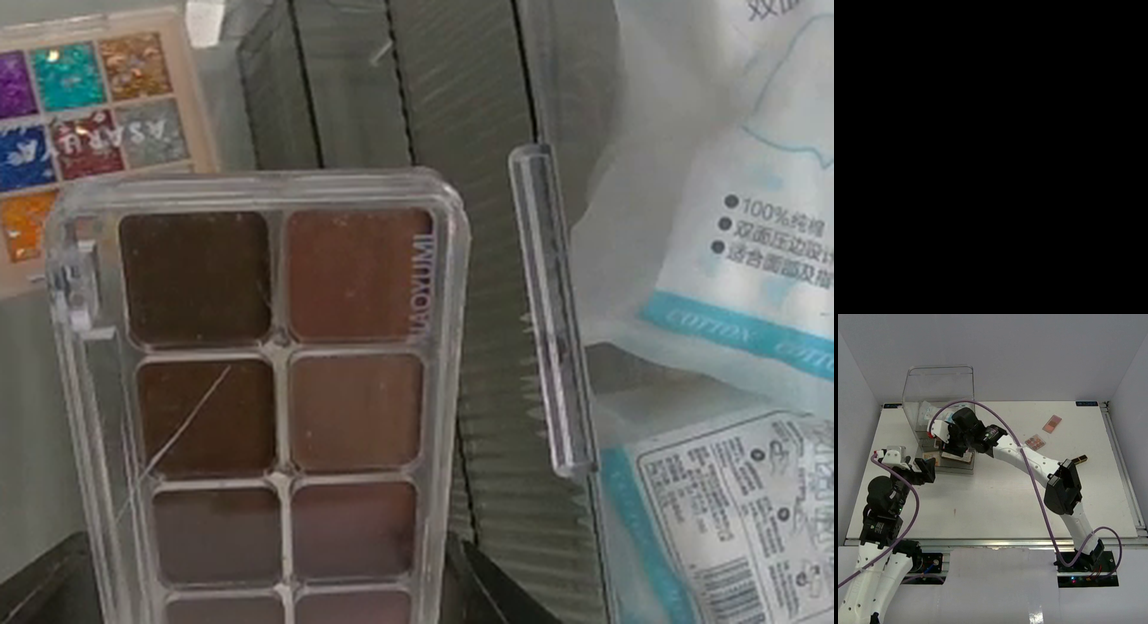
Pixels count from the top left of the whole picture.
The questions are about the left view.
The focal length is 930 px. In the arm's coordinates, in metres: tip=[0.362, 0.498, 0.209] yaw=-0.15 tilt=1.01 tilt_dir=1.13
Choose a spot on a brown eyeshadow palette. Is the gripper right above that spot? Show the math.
Brown eyeshadow palette: at (269, 513)
Where the gripper would land: (272, 556)
Gap right in the picture ≈ -0.008 m
Gap up in the picture ≈ 0.007 m
Picture right, in the arm's axes = (cos(yaw), sin(yaw)) = (cos(-0.15), sin(-0.15)) = (0.989, -0.149)
Picture up, in the arm's axes = (-sin(yaw), cos(yaw)) = (0.149, 0.989)
Move = gap right × picture right + gap up × picture up = -0.008 × (0.989, -0.149) + 0.007 × (0.149, 0.989) = (-0.007, 0.008) m
New position = tip + move = (0.362, 0.498) + (-0.007, 0.008) = (0.355, 0.506) m
Length of the move = √((-0.007)² + 0.008²) = 0.011 m
Lined up (within 0.02 m)? 0.011 < 0.02, so yes
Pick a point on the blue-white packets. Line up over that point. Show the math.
Blue-white packets: at (788, 107)
Where the gripper would land: (272, 556)
Gap right in the picture ≈ 0.126 m
Gap up in the picture ≈ 0.101 m
Picture right, in the arm's axes = (cos(yaw), sin(yaw)) = (cos(-0.15), sin(-0.15)) = (0.989, -0.149)
Picture up, in the arm's axes = (-sin(yaw), cos(yaw)) = (0.149, 0.989)
Move = gap right × picture right + gap up × picture up = 0.126 × (0.989, -0.149) + 0.101 × (0.149, 0.989) = (0.140, 0.081) m
New position = tip + move = (0.362, 0.498) + (0.140, 0.081) = (0.502, 0.579) m
Length of the move = √(0.140² + 0.081²) = 0.162 m
Lined up already (within 0.02 m)? 0.162 ≥ 0.02, so no
